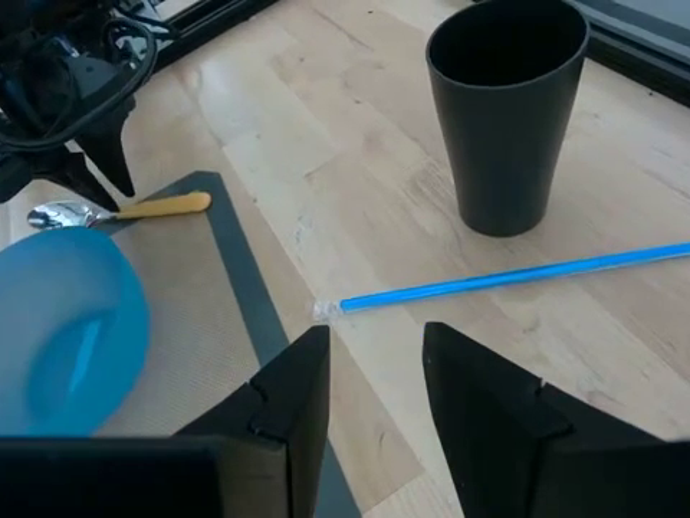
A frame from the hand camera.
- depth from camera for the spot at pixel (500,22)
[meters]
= 0.260
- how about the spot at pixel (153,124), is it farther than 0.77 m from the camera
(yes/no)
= no
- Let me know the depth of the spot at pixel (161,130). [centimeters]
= 50.5
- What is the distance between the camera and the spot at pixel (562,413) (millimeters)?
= 64
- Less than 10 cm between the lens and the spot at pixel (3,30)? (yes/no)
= no
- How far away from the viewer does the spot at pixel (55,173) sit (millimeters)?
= 360
